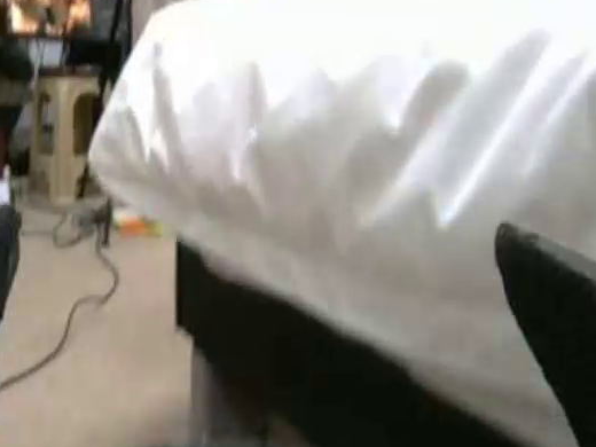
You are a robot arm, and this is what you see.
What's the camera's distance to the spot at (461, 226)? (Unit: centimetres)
34.2 centimetres.
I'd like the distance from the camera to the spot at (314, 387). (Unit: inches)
22.1 inches.
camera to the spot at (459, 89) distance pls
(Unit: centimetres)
35.4 centimetres.
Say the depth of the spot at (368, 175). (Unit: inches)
15.3 inches.
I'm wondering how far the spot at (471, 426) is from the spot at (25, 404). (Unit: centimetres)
83.7 centimetres.
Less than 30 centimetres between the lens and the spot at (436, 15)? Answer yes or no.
No.
